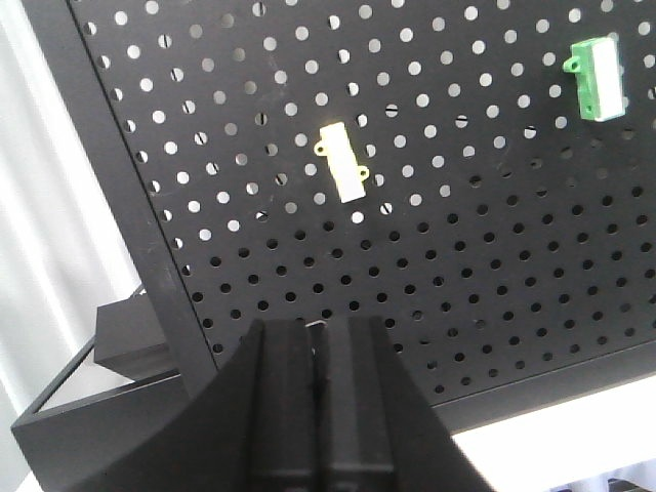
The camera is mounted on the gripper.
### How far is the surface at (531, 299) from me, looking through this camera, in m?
Approximately 0.275m.

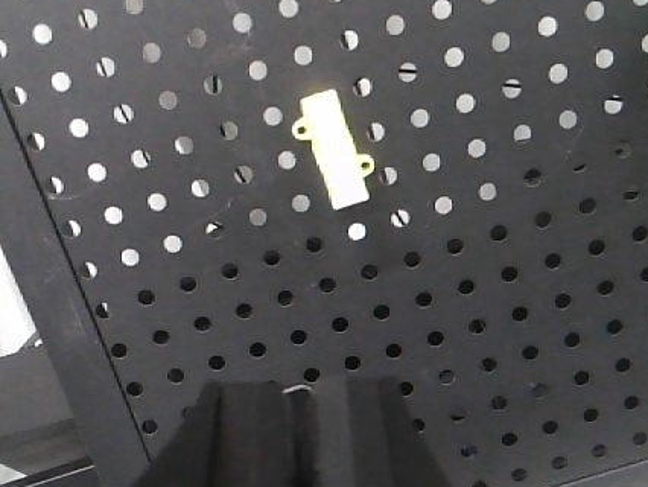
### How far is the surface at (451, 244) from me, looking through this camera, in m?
Approximately 0.266m.

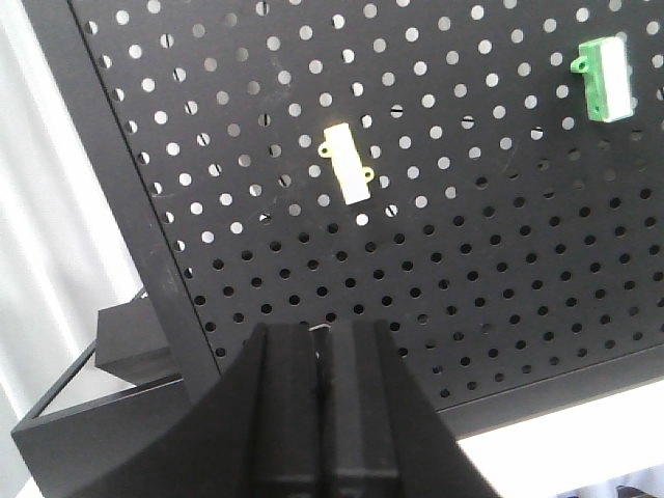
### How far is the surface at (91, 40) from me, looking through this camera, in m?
Approximately 0.237m.

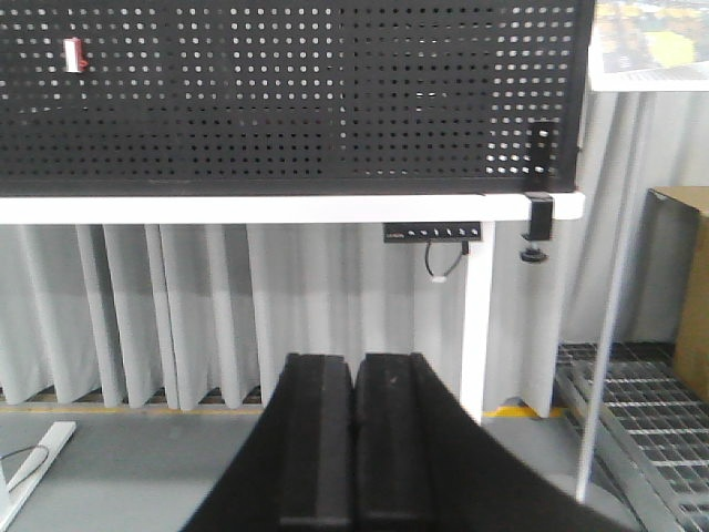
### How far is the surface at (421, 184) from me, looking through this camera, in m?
Approximately 0.729m.

